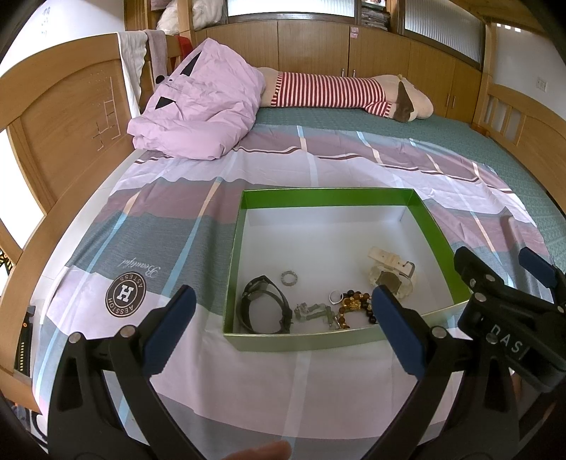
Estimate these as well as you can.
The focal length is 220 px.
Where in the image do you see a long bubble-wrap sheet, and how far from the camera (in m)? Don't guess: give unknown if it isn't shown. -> unknown
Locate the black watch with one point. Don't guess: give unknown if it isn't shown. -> 264,313
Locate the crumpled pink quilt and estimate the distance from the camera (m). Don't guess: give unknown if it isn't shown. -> 198,105, 0.528m
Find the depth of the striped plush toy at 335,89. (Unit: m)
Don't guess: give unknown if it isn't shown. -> 0.847
